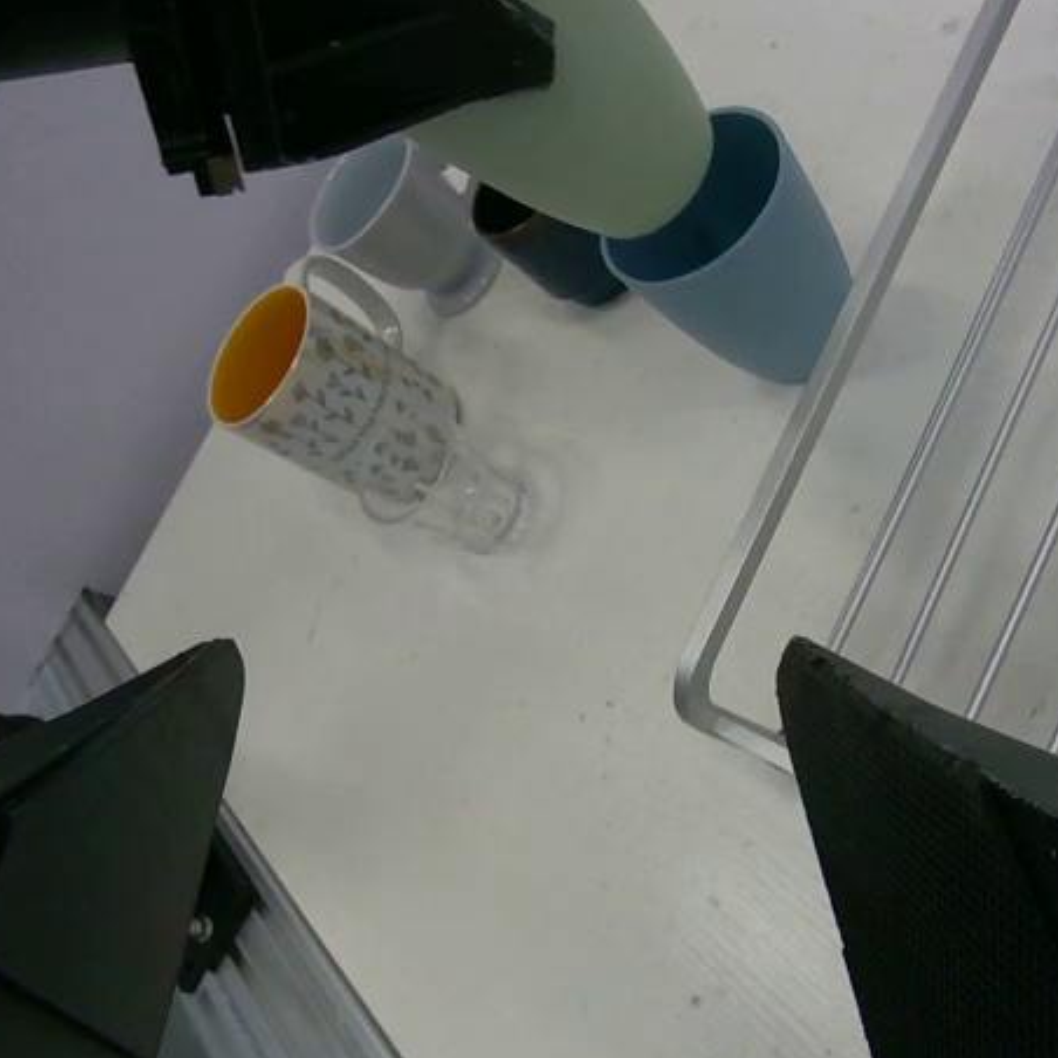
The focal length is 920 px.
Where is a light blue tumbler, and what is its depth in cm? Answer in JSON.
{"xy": [745, 270], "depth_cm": 32.9}
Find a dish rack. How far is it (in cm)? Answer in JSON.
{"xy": [1047, 581], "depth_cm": 31.4}
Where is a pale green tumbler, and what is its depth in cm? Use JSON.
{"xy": [605, 148], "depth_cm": 27.5}
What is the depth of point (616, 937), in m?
0.370
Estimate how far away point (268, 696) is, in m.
0.580
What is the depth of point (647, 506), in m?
0.439
